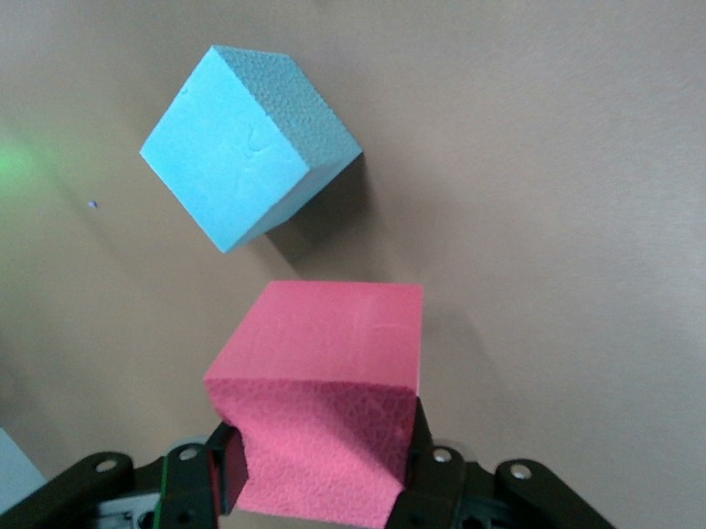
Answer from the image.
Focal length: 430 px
lens-to-red cube at (x=327, y=387) distance (cm)	12
lens-to-spot at (x=252, y=65) distance (cm)	17
lens-to-blue cube at (x=238, y=143) distance (cm)	16
lens-to-spot at (x=504, y=204) distance (cm)	20
lens-to-spot at (x=136, y=281) distance (cm)	30
lens-to-spot at (x=482, y=235) distance (cm)	21
depth offset the spot at (x=527, y=450) relative to the spot at (x=643, y=152) (cm)	7
